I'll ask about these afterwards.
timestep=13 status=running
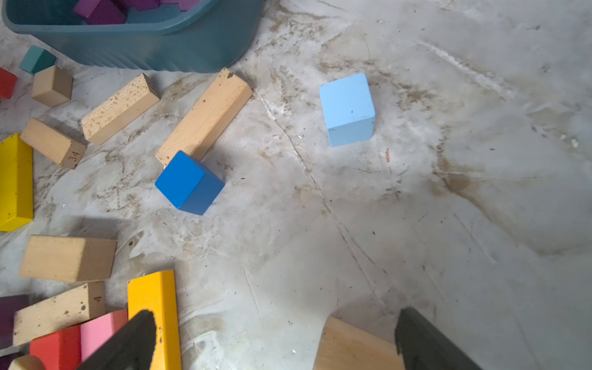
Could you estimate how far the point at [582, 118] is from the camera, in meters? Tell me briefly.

Approximately 0.159 metres.

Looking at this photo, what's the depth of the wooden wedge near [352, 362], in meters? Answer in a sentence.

It's 0.127 metres away.

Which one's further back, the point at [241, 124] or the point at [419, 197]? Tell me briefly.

Looks like the point at [241, 124].

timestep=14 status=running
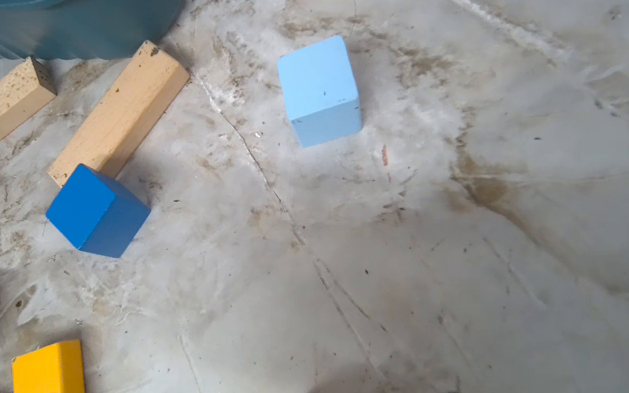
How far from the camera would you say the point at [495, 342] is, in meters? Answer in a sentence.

That's 0.156 metres.

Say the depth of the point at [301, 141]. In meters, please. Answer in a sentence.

It's roughly 0.179 metres from the lens.

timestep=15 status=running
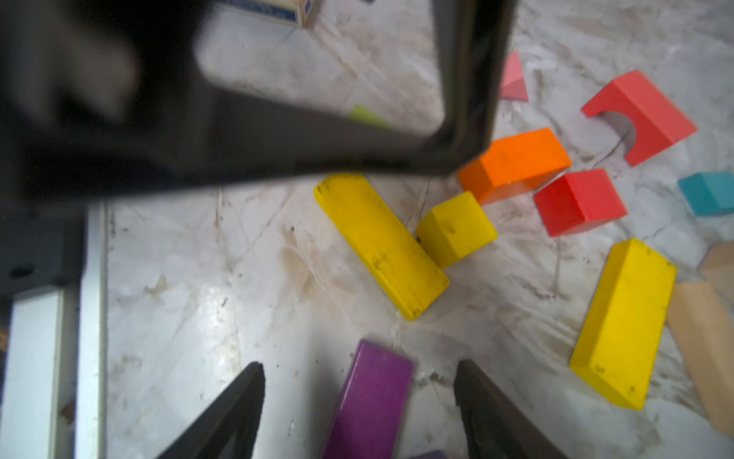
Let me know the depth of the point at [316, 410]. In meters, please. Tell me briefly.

Around 0.129 metres.

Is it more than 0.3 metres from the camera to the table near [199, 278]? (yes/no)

no

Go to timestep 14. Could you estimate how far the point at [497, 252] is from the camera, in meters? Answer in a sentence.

The depth is 0.163 metres.

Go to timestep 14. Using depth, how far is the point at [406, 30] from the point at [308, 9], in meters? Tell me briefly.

Estimated: 0.051 metres.

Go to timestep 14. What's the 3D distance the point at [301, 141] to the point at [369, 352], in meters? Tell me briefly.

About 0.089 metres apart.

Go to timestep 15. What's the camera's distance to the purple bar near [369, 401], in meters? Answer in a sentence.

It's about 0.121 metres away.

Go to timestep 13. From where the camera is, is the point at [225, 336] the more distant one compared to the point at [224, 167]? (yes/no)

no

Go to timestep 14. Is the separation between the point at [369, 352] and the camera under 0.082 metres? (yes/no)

no

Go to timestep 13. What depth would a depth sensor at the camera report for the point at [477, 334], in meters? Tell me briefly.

Close to 0.146 metres.

